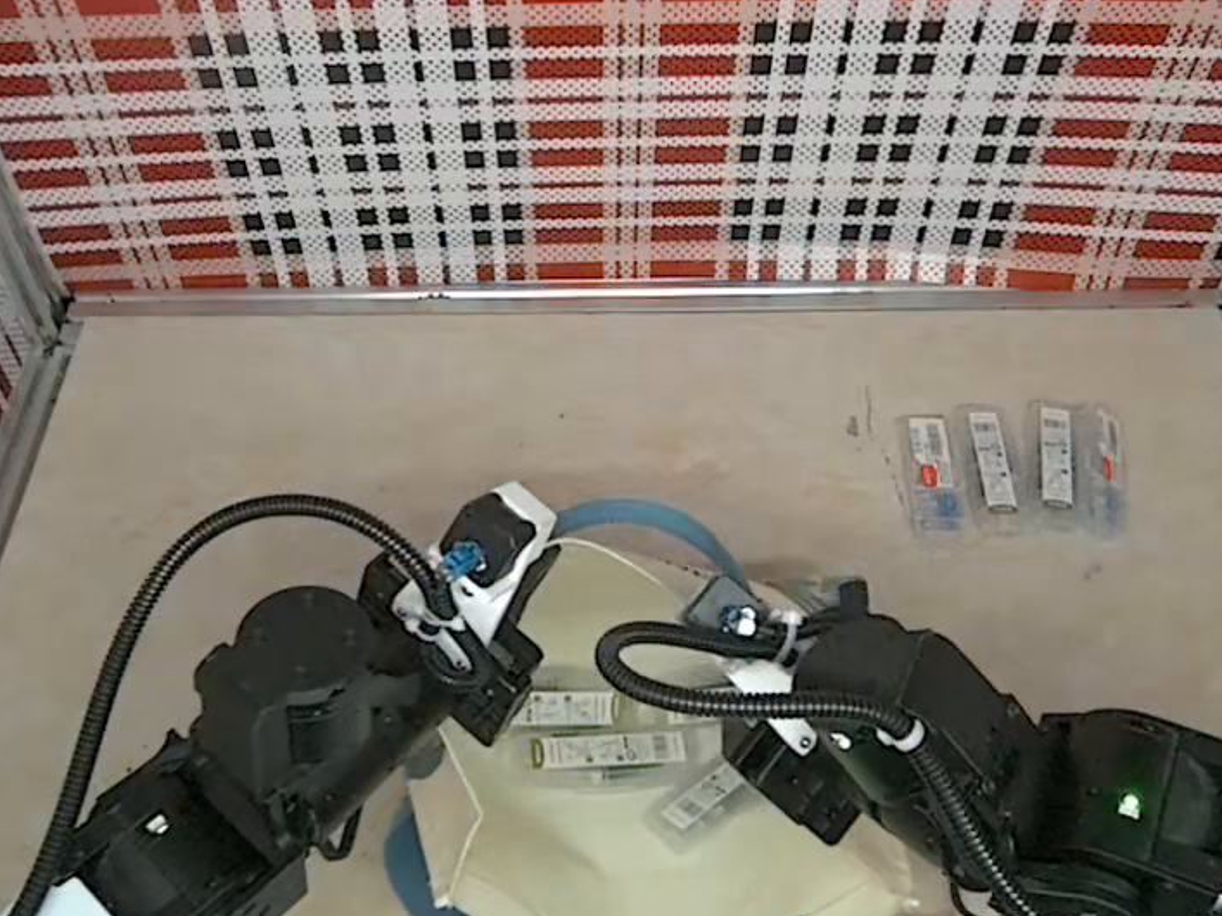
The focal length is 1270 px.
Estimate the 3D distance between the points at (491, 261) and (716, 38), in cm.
33.4
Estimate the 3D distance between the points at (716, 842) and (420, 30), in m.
0.68
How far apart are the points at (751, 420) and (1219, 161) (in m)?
0.49
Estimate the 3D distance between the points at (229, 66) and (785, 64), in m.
0.48
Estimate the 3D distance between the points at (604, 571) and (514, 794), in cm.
25.3
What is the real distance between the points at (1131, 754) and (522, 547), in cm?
26.9
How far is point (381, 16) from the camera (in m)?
1.05
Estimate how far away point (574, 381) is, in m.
1.18
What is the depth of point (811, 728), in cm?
51.6
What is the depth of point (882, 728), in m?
0.49
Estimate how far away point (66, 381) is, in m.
1.18
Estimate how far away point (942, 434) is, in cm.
111.2
